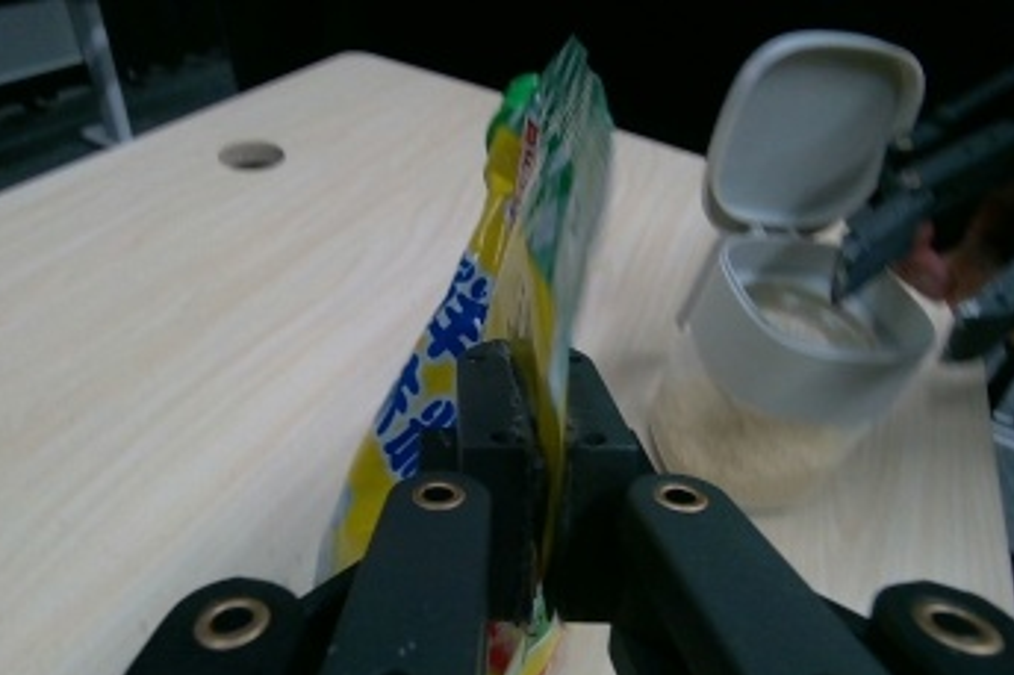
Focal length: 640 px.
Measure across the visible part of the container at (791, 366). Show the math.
Real size ~ 19.5 cm
Opposite edges: (763, 508), (868, 37)
Size in the image = sqrt((868 - 763)**2 + (508 - 37)**2) = 483 px
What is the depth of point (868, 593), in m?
0.270
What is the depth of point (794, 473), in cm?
27.4
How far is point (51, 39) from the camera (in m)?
1.546
